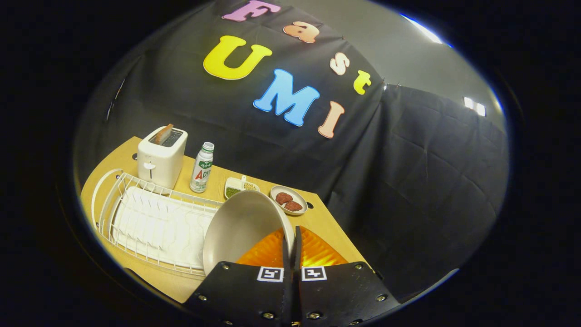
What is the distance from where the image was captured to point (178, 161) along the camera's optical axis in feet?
1.179

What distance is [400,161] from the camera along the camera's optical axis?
84.4cm

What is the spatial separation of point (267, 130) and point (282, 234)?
0.744m

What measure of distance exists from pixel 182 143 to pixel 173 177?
12.4 cm

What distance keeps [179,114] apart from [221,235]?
2.266 ft

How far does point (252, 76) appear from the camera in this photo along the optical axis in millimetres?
568

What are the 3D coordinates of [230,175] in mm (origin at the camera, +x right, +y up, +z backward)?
(-284, -29, -635)

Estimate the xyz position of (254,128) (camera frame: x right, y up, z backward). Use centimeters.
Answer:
(-20.7, 25.1, -74.3)

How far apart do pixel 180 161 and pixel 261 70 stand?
1.953 feet

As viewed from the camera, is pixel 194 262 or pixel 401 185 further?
pixel 401 185

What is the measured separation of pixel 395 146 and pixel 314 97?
27.49 inches

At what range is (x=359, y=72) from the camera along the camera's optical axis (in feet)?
2.497

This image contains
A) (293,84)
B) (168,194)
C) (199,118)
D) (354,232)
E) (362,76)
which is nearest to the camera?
(168,194)

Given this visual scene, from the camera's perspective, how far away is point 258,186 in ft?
2.218

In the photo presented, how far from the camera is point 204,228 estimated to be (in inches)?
12.81

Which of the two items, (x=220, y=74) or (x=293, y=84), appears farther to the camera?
(x=293, y=84)

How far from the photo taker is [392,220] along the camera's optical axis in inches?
30.56

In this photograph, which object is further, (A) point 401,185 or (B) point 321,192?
(B) point 321,192

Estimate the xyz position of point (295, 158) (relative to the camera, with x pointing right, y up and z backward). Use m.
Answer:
(0.015, 0.084, -0.961)

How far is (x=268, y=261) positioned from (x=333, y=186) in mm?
1187

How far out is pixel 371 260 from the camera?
0.767 metres

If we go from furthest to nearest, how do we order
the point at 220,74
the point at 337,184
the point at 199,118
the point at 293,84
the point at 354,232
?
1. the point at 337,184
2. the point at 354,232
3. the point at 293,84
4. the point at 199,118
5. the point at 220,74

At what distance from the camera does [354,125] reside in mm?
1014
